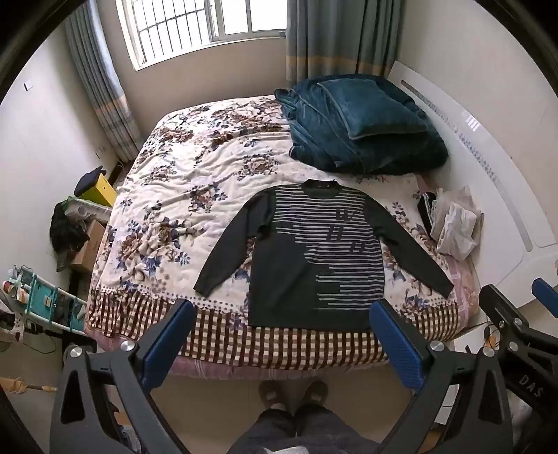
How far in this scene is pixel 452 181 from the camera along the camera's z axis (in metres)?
0.850

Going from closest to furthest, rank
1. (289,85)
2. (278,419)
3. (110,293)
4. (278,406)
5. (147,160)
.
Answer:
(278,419) → (110,293) → (278,406) → (147,160) → (289,85)

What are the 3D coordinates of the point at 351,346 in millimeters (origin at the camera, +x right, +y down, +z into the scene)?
(223, 351, 600)

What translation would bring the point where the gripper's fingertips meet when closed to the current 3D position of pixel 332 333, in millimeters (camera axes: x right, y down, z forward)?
(163, 272, 492)

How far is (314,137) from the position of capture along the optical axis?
3.188ft

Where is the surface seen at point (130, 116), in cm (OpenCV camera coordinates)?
(-140.9, -112.4, 138.0)

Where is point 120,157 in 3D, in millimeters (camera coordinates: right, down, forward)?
(-1746, -868, 1704)

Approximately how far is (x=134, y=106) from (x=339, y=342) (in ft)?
7.873

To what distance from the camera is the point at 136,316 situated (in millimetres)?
628

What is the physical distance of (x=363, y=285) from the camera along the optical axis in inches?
27.57

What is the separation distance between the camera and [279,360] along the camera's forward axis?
22.95 inches

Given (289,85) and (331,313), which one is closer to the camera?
(331,313)

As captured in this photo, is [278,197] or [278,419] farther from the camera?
[278,197]

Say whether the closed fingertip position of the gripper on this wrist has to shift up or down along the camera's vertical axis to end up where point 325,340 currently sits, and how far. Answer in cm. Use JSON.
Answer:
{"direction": "down", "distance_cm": 29.1}

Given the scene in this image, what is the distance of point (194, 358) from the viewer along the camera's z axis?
579 mm

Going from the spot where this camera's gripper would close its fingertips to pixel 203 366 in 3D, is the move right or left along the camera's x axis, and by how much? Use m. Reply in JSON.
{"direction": "left", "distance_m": 0.260}

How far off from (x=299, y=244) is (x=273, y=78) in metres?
1.517

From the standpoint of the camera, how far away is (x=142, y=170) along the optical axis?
1.046 m

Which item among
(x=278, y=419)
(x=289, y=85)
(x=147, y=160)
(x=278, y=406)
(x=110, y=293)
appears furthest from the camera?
(x=289, y=85)

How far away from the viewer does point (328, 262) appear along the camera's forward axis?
747 mm

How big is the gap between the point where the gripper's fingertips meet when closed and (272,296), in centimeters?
57.3

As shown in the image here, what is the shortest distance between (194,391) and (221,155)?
4.241 ft

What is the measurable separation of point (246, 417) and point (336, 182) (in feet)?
4.158

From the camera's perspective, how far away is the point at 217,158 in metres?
1.023

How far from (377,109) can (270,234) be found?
30.24 inches

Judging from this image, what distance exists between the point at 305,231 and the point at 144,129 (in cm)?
204.2

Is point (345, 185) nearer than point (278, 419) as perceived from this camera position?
No
